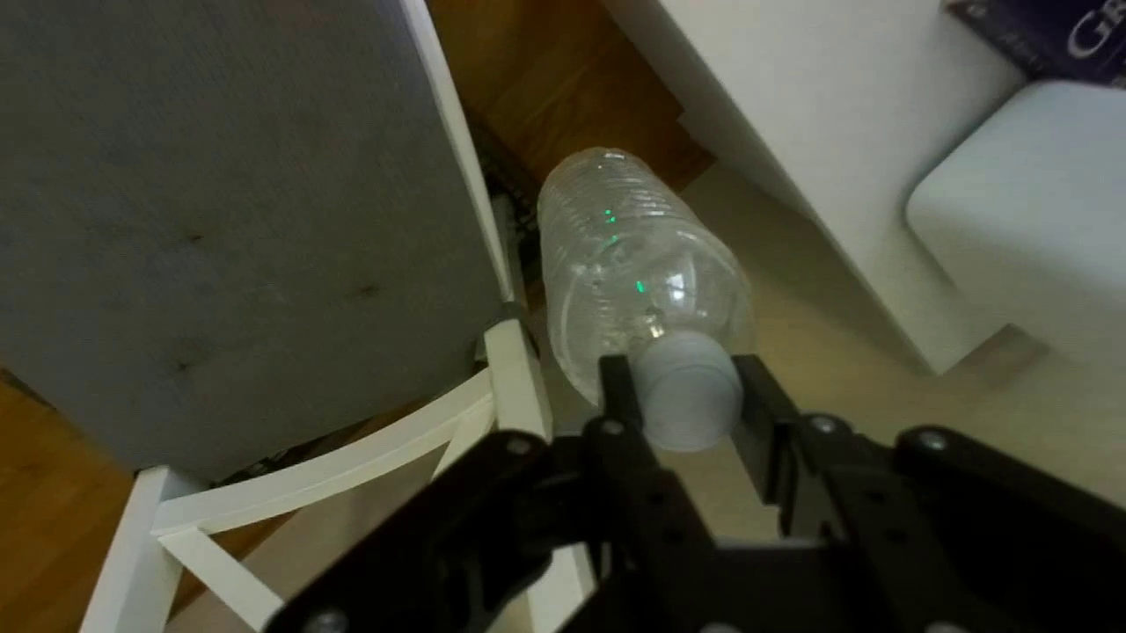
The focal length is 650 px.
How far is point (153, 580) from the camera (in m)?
0.503
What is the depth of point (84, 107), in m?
0.422
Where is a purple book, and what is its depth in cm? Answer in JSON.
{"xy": [1061, 38], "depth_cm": 32.2}
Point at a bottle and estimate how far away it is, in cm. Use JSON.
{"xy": [647, 287], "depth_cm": 18.4}
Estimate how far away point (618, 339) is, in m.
0.181
